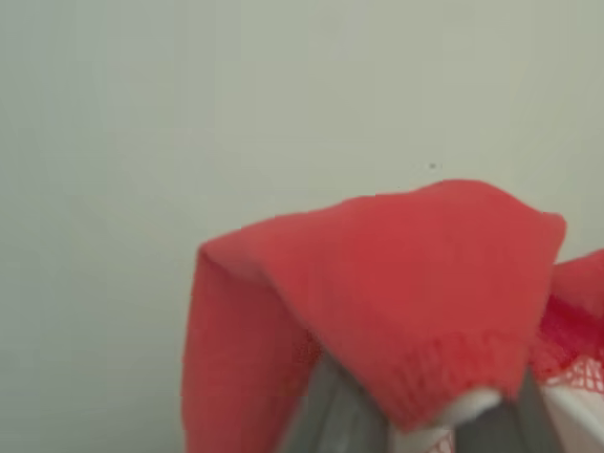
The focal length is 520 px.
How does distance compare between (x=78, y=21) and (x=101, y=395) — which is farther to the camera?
(x=101, y=395)

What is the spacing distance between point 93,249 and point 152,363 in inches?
5.12

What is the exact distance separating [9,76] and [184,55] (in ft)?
0.372

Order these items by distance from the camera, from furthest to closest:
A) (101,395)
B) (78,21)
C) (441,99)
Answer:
(101,395)
(441,99)
(78,21)

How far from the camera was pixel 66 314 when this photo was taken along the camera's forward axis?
49.3 cm

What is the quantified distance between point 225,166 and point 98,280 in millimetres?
145

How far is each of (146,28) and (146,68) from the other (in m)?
0.029

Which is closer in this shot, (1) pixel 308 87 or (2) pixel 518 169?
(1) pixel 308 87

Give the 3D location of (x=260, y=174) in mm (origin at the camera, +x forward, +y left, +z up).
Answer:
(464, 33, 45)

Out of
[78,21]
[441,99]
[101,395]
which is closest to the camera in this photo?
[78,21]

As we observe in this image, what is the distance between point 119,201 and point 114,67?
106 millimetres

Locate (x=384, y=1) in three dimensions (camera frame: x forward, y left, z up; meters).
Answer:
(0.408, -0.066, 0.185)

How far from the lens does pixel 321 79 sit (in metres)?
0.432

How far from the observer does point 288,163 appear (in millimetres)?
462

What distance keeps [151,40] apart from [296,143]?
131 mm

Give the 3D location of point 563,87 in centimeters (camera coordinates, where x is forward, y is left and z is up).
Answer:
(46.5, -26.2, 14.3)

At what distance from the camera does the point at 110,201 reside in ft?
1.491

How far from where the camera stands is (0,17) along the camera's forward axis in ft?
1.263

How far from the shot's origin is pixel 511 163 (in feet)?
1.626

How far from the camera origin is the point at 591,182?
526 mm

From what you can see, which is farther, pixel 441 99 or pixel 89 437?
pixel 89 437

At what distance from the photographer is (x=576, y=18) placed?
0.433 meters

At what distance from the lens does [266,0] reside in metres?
0.399
